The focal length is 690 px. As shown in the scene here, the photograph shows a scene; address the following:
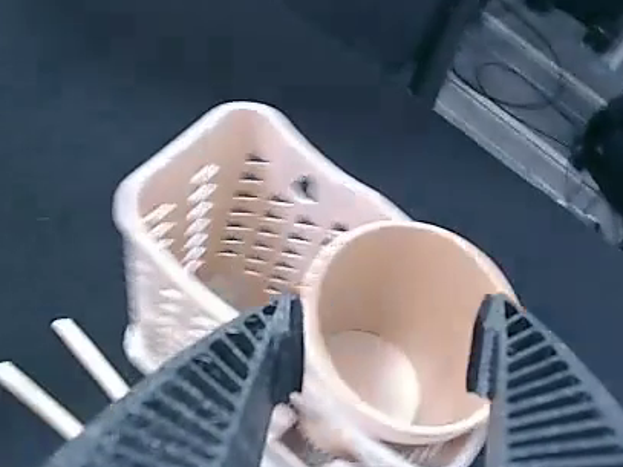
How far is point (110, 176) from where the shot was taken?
409 mm

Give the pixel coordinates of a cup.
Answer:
(406,276)

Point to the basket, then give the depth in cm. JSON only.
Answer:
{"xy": [196, 224], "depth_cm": 32.3}

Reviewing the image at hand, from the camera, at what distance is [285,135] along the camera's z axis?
28.2cm

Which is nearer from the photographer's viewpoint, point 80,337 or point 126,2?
point 80,337

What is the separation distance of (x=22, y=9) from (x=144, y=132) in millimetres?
117

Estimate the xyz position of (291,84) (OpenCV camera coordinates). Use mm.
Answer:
(-13, -100, 465)

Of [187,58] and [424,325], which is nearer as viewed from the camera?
[424,325]

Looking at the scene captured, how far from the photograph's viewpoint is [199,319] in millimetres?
259

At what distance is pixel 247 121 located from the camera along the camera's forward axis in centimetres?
28.5

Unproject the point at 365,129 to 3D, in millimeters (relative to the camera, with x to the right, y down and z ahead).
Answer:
(36, -70, 461)

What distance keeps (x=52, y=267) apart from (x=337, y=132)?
19.2cm

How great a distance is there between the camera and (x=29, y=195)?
39.5 centimetres

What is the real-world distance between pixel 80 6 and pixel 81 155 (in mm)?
114

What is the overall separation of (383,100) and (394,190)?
7.1 centimetres

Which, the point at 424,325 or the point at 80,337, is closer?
the point at 424,325

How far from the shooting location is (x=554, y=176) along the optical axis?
1.15m

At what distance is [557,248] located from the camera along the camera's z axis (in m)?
0.45

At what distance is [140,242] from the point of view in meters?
0.25
